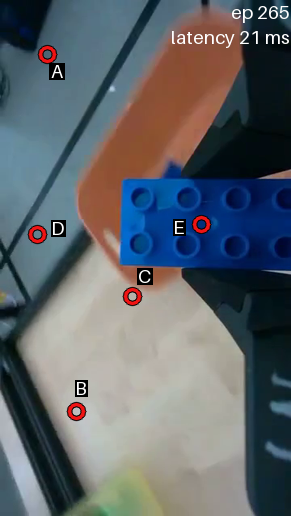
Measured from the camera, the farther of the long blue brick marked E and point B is point B.
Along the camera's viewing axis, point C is 32 cm out.
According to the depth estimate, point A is 174 cm from the camera.
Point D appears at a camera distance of 180 cm.
